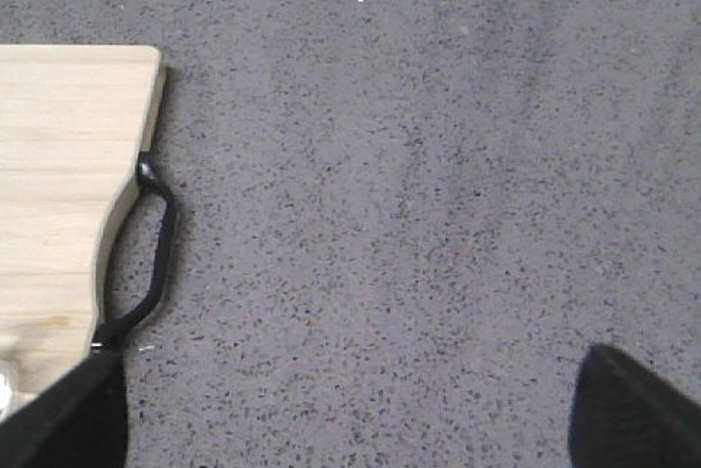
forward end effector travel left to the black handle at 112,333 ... 147 millimeters.
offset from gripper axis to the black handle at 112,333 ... Left by 96 millimeters, down by 74 millimeters.
